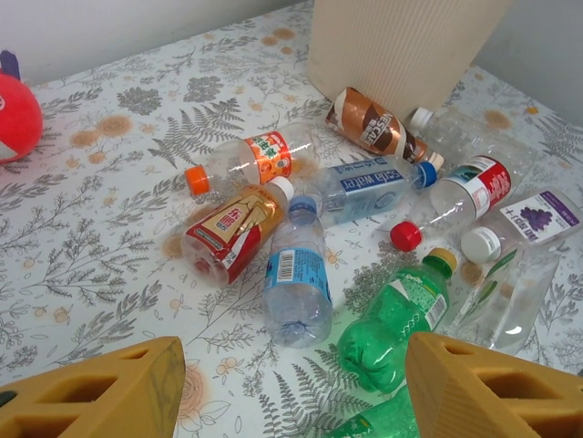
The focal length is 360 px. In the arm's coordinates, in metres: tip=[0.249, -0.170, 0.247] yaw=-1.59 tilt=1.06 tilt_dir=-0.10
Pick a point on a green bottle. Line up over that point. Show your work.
Green bottle: at (412, 303)
Going straight down, the gripper lands at: (255, 431)
Error right in the picture ≈ 0.130 m
Error up in the picture ≈ 0.094 m
Picture right, in the arm's axes = (cos(yaw), sin(yaw)) = (cos(-1.59), sin(-1.59)) = (-0.019, -1.000)
Picture up, in the arm's axes = (-sin(yaw), cos(yaw)) = (1.000, -0.019)
Move = error right × picture right + error up × picture up = 0.130 × (-0.019, -1.000) + 0.094 × (1.000, -0.019) = (0.092, -0.132) m
New position = tip + move = (0.249, -0.170) + (0.092, -0.132) = (0.341, -0.302) m
Distance to move = √(0.092² + (-0.132)²) = 0.161 m
Lined up before the move (within 0.02 m)? 0.161 ≥ 0.02, so no
